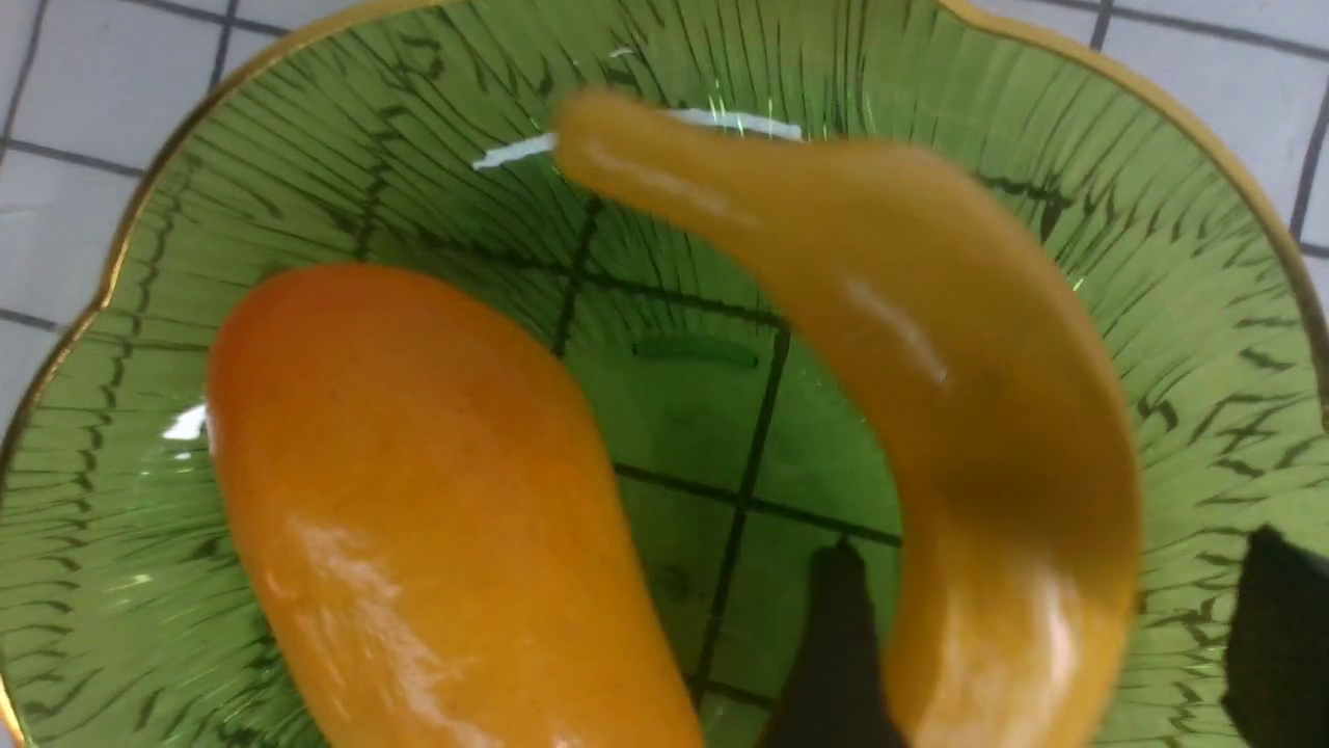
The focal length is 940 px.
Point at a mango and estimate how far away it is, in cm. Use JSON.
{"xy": [415, 500], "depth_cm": 15.8}
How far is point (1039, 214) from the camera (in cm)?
18.2
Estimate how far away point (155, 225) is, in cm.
19.0
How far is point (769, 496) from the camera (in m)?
0.21
